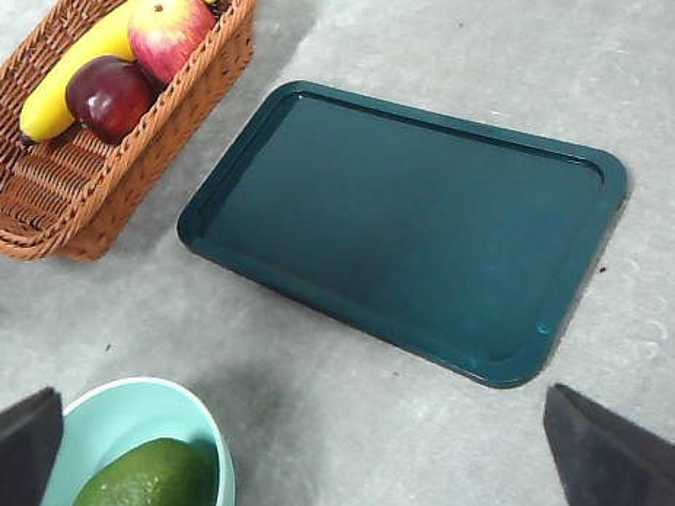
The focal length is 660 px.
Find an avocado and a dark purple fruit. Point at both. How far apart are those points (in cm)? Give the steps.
Avocado: pixel (139, 505), depth: about 33.1 cm
Dark purple fruit: pixel (110, 95), depth: about 48.7 cm
Offset across the image: about 25.0 cm
Depth offset = 48.7 - 33.1 = 15.6 cm
Straight-line distance = sqrt(offset across the image^2 + depth offset^2) = sqrt(25.0^2 + 15.6^2) = 29.5 cm
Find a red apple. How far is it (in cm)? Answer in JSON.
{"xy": [168, 32], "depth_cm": 49.0}
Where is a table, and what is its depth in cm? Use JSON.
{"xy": [554, 19], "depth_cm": 47.2}
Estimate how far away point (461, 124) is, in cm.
44.1
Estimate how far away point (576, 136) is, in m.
0.42
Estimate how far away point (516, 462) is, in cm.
32.8
